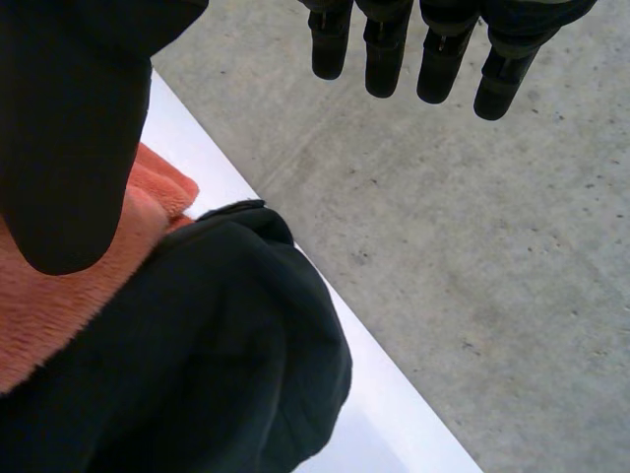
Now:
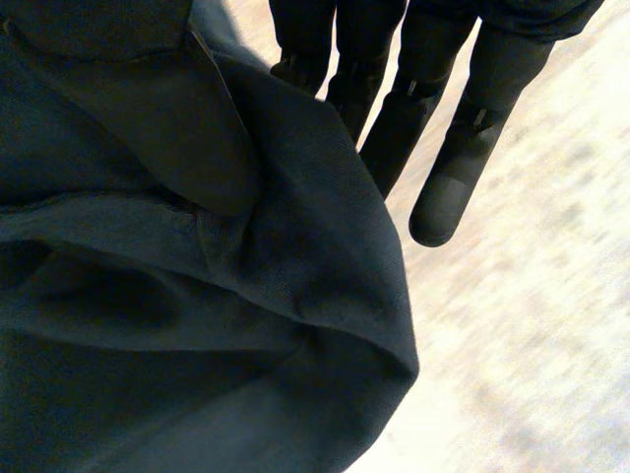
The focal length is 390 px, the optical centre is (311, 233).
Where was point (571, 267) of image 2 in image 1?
[531, 152]
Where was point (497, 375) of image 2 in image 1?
[466, 262]
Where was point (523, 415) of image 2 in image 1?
[490, 293]
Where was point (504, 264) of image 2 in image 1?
[468, 158]
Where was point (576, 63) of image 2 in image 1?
out of view
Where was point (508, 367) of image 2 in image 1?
[475, 252]
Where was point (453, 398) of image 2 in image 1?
[428, 286]
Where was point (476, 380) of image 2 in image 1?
[448, 268]
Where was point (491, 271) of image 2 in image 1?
[456, 166]
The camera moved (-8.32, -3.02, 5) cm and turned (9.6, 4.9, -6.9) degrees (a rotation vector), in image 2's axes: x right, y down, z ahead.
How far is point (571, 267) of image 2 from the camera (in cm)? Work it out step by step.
In image 1: (531, 152)
Lens distortion: small
With the camera's turn undone = (531, 152) rotated by (-9.6, -4.9, 6.9) degrees = (490, 244)
Parallax in x = 490 - 571 = -81 px
Pixels from centre = 490 - 311 = 179 px
Depth = (focal length * move right - pixels from centre * move ahead) / parallax = (390 * (-8.32) - 179 * 5) / (-81) = (-3244.8 - 895) / (-81) = -4139.8 / (-81) = 51.1 cm
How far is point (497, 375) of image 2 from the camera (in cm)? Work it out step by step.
In image 1: (466, 262)
Lens distortion: small
With the camera's turn undone = (466, 262) rotated by (-9.6, -4.9, 6.9) degrees = (424, 344)
Parallax in x = 424 - 497 = -73 px
Pixels from centre = 424 - 311 = 113 px
Depth = (focal length * move right - pixels from centre * move ahead) / parallax = (390 * (-8.32) - 113 * 5) / (-73) = (-3244.8 - 565) / (-73) = -3809.8 / (-73) = 52.2 cm
